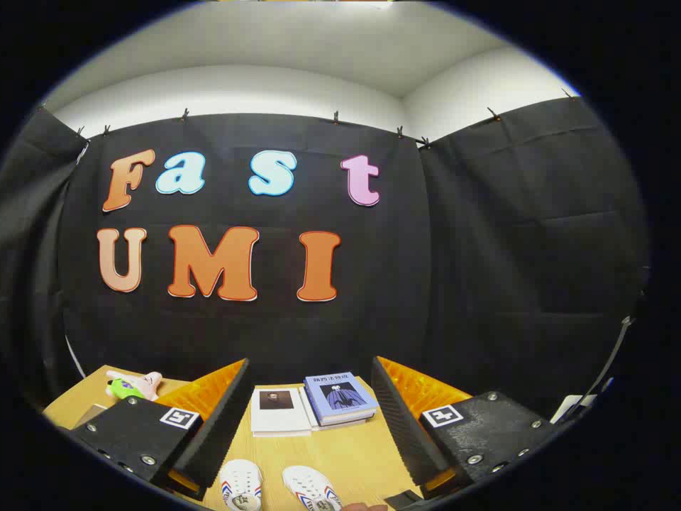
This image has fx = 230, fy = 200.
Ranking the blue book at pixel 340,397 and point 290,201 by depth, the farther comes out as point 290,201.
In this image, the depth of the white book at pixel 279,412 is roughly 48.2 cm.
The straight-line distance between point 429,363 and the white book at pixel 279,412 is 70.9 cm.
